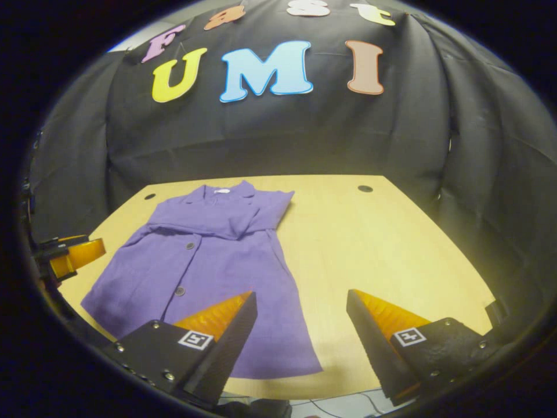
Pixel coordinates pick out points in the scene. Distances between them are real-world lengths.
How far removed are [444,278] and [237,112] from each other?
81.5 cm

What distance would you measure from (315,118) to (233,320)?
688 mm

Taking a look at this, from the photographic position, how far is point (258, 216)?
42.0 centimetres

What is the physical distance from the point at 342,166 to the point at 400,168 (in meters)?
0.257

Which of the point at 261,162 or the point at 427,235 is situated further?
the point at 261,162

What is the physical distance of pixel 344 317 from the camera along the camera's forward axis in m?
0.208

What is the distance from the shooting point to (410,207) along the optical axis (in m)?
0.444

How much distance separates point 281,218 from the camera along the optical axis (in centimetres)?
45.4

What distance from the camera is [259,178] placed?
71.8cm

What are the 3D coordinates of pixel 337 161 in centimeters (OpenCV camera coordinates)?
(22.7, -21.3, 68.2)

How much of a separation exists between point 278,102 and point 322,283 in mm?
642

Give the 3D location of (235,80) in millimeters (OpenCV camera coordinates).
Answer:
(-180, -544, 529)

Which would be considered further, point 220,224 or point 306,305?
point 220,224

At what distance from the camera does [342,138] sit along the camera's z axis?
24.71 inches

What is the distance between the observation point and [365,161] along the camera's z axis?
673mm

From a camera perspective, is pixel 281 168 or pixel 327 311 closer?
pixel 327 311

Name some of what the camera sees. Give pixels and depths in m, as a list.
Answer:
- wooden table [393,244]: 0.324 m

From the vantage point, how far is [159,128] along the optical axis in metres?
0.655
